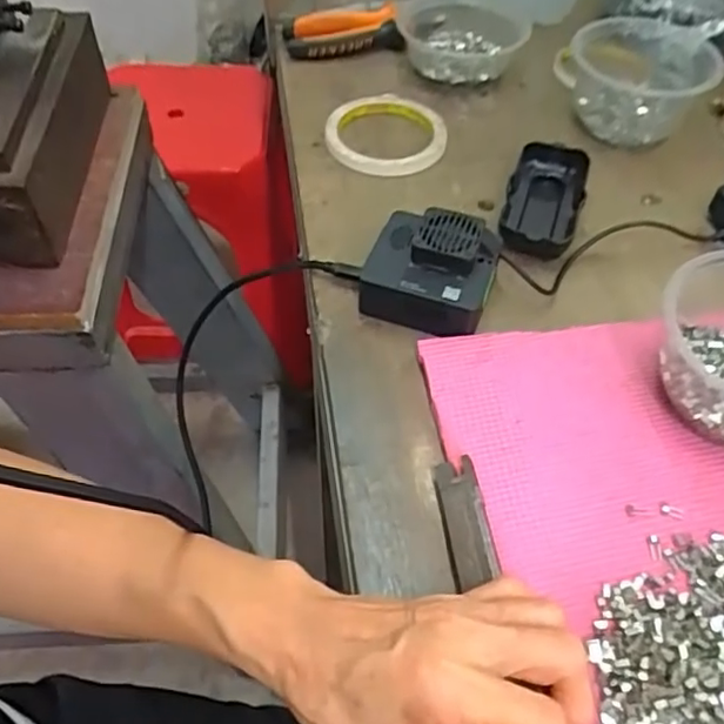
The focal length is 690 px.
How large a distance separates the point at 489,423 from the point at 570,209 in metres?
0.204

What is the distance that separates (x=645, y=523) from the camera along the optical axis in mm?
356

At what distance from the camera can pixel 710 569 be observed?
337 mm

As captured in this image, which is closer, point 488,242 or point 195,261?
point 488,242

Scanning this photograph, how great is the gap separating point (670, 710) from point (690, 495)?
113mm

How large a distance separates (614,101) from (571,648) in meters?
0.474

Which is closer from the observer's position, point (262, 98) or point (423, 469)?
point (423, 469)

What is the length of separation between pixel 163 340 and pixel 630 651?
95.9 centimetres

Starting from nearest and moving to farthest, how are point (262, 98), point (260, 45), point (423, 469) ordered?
point (423, 469), point (262, 98), point (260, 45)

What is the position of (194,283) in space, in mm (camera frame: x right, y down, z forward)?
(-202, -94, 837)

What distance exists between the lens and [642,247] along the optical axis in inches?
18.94

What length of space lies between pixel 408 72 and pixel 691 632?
501 mm

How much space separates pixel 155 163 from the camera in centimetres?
72.4

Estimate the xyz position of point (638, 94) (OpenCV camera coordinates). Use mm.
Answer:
(228, -220, 571)

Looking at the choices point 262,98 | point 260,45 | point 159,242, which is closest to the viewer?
point 159,242

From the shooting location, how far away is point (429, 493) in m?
0.377

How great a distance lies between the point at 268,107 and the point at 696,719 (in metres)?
0.965

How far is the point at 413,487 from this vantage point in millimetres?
380

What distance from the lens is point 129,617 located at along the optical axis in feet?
1.040

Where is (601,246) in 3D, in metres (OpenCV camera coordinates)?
(0.167, -0.081, 0.484)

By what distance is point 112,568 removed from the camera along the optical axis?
31.7cm

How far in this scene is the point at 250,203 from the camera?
1.113m

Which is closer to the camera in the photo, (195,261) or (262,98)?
(195,261)
